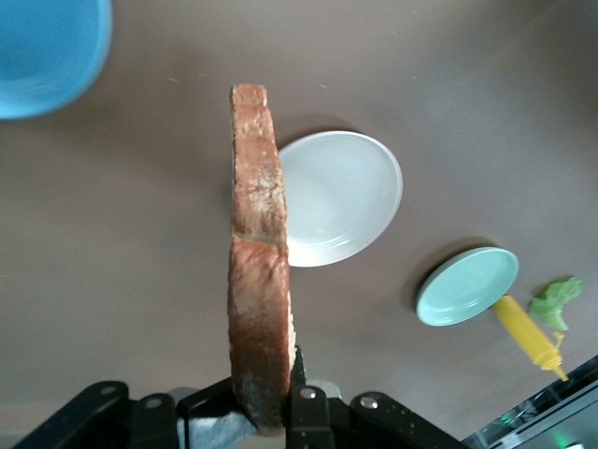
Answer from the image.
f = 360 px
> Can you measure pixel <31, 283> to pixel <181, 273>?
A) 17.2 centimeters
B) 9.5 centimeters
A
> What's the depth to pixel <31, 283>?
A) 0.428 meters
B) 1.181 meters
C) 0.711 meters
A
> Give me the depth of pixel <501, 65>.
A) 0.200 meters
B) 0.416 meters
B
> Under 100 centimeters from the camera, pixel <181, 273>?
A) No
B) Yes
B
